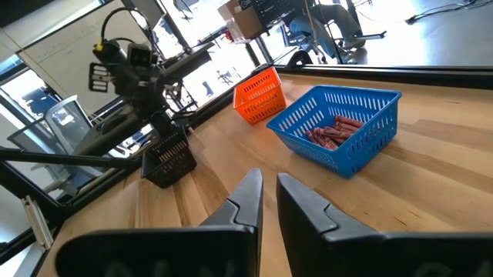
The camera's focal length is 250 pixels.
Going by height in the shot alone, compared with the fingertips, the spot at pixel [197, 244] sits lower.
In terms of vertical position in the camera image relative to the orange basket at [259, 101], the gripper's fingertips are further down.
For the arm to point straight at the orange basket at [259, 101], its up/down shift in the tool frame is 5.4 centimeters down.
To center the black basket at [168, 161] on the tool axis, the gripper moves 17.5 centimeters to the left and 15.8 centimeters down.
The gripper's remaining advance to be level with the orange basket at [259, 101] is 41.5 centimeters.
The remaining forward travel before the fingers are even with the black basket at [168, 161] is 34.7 centimeters.
